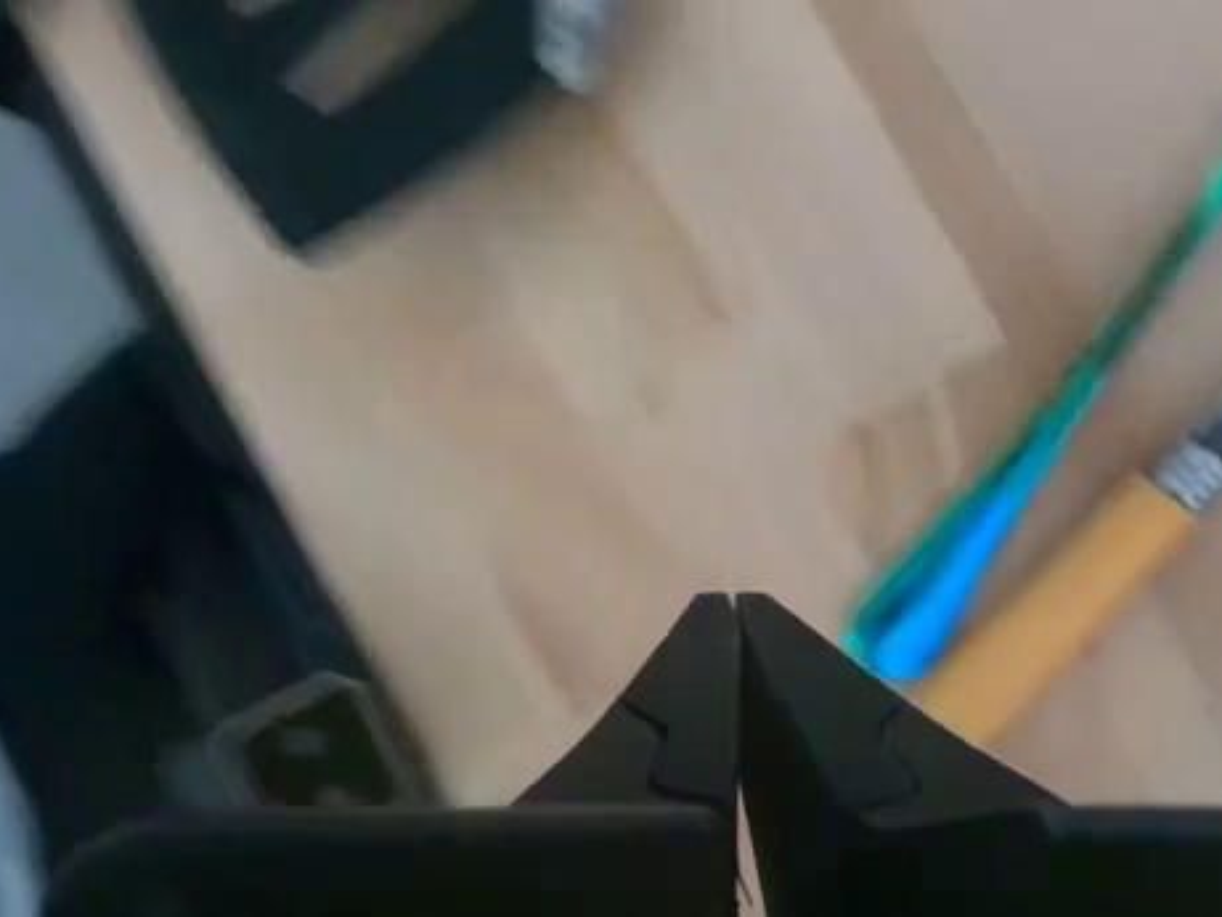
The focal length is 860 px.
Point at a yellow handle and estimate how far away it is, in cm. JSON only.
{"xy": [1013, 658], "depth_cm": 17.0}
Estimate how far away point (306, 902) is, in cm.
3.5
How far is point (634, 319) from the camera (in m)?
0.197
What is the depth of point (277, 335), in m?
0.247
